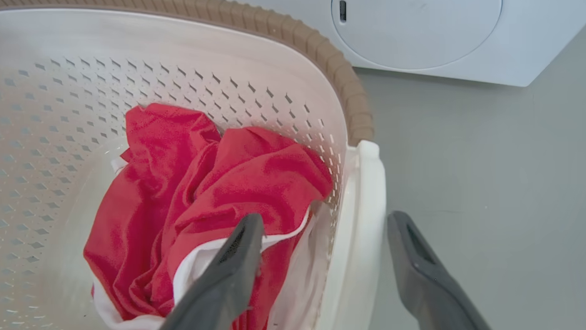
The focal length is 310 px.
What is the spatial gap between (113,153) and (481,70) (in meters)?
0.332

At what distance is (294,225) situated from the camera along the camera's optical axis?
6.06 inches

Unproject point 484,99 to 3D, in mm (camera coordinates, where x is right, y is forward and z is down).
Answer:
(193, 301, -67)

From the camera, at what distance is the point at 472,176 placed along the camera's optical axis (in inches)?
10.82

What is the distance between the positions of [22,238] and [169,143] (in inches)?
5.45

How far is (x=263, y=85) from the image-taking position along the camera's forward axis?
0.192 m

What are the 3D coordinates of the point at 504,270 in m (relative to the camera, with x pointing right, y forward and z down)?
(0.180, 0.240, 0.089)

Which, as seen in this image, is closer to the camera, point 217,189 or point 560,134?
point 217,189

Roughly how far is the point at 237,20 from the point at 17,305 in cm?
25.1

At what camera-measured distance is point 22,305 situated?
226 mm

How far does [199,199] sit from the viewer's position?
16.6 centimetres

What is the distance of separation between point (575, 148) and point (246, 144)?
303 millimetres

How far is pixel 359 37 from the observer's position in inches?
10.58

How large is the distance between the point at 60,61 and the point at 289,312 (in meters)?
0.232

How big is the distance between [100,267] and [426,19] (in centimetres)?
28.6

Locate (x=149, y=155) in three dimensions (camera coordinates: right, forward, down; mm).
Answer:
(-106, 238, -6)

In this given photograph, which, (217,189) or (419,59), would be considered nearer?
(217,189)

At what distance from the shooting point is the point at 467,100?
0.304m

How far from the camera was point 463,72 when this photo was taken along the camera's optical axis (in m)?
0.273

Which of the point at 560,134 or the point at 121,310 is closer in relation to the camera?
the point at 121,310

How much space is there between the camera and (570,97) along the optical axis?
0.282m
